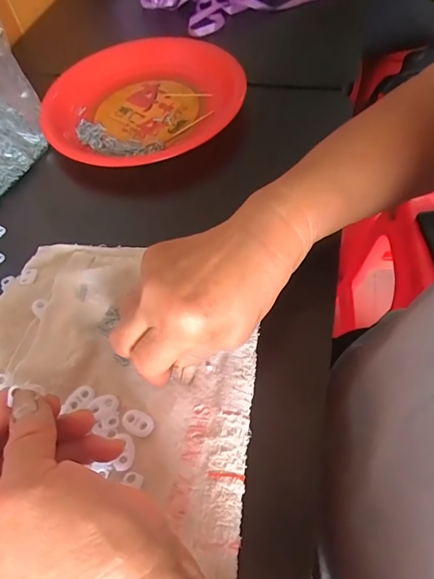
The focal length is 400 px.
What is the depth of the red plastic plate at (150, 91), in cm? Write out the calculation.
Opposite edges: (41, 129), (244, 71)
Physical size: about 24.0 cm
Size in pixels = sqrt((244 - 41)^2 + (129 - 71)^2) = 211 px
Distance = focal length * physical size / size in pixels = 400 * 24.0 / 211 = 45.5 cm
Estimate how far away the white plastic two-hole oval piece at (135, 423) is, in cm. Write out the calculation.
Opposite edges: (123, 415), (151, 431)
Physical size: about 2.2 cm
Size in pixels = sqrt((151 - 123)^2 + (431 - 415)^2) = 32 px
Distance = focal length * physical size / size in pixels = 400 * 2.2 / 32 = 27.5 cm
